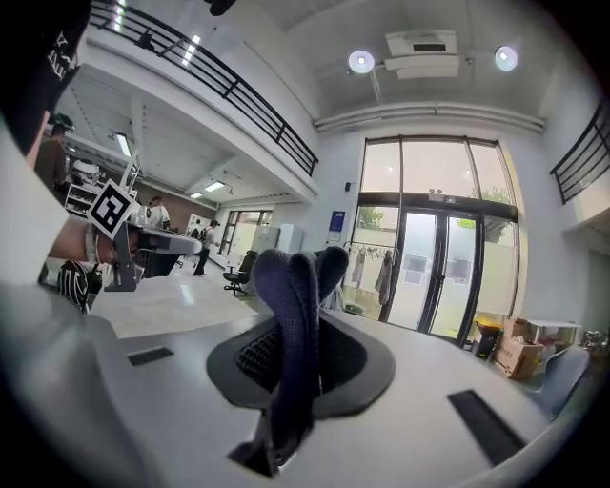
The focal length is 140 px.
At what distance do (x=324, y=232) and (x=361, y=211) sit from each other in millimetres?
928

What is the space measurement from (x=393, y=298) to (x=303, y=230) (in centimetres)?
232.9

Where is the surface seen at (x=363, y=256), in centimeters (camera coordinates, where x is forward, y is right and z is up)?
(244.1, 101.4, -28.8)

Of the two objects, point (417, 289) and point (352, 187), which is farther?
point (352, 187)

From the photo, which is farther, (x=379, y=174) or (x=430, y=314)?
(x=379, y=174)

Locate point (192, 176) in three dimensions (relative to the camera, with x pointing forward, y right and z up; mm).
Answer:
(3668, -3609, 2020)

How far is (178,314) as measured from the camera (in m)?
0.41

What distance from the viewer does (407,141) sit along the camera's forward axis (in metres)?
2.56

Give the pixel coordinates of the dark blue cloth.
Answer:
[292, 285]

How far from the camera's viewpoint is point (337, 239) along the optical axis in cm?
285.8

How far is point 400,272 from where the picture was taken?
2.30m

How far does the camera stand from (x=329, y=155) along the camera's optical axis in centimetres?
347.4

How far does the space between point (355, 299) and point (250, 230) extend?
390.6 centimetres

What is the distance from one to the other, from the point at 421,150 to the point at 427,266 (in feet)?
8.20

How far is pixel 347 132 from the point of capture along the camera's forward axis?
3.33 m

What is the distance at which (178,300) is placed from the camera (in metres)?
0.49

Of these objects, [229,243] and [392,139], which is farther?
[229,243]

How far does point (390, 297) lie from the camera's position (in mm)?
2275
